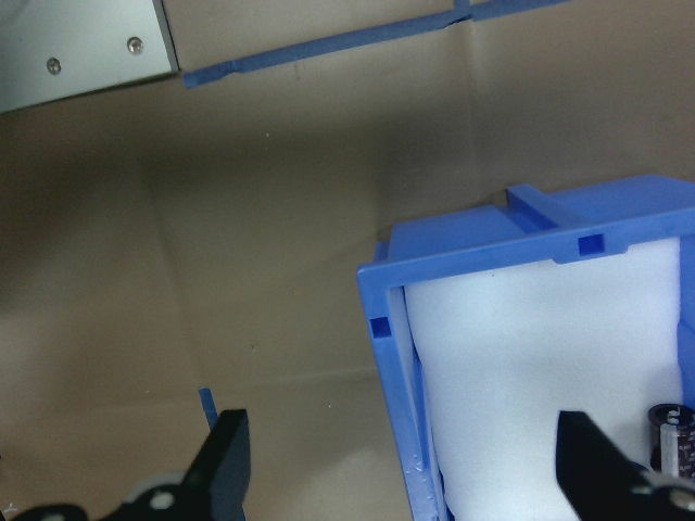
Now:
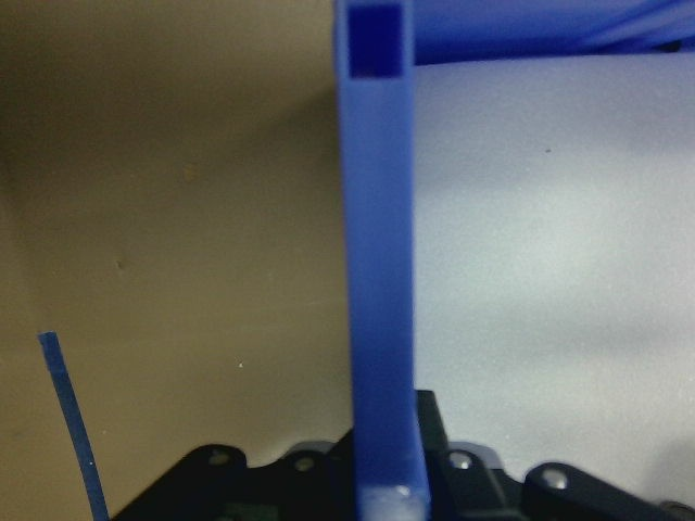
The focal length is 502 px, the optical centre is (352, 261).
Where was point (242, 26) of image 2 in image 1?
[329, 207]
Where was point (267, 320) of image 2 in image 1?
[345, 378]
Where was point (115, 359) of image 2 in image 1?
[247, 403]
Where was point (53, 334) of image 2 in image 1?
[208, 390]
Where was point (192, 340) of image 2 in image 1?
[297, 390]
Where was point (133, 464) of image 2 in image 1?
[257, 468]
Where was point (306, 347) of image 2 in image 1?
[370, 394]
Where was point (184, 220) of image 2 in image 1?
[292, 319]
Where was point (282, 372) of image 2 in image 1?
[355, 409]
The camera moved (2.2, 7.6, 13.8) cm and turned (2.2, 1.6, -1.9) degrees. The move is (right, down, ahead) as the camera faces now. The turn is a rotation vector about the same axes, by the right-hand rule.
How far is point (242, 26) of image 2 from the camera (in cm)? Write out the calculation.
In image 1: (329, 207)
Lens distortion: small
Without the rotation = (329, 207) rotated by (-2.2, -1.6, 1.9) degrees = (317, 225)
Disparity in y = 225 - 26 = 199 px
Pixels from centre = 225 - 261 = -36 px
Depth = (focal length * move down - pixels from centre * move ahead) / disparity = (502 * 7.6 - (-36) * 13.8) / 199 = (3815.2 - (-496.8)) / 199 = 4312 / 199 = 21.7 cm
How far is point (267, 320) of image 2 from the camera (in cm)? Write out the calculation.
In image 1: (345, 378)
Lens distortion: small
Without the rotation = (345, 378) rotated by (-2.2, -1.6, 1.9) degrees = (327, 398)
Disparity in y = 398 - 320 = 78 px
Pixels from centre = 398 - 261 = 137 px
Depth = (focal length * move down - pixels from centre * move ahead) / disparity = (502 * 7.6 - 137 * 13.8) / 78 = (3815.2 - 1890.6) / 78 = 1924.6 / 78 = 24.7 cm
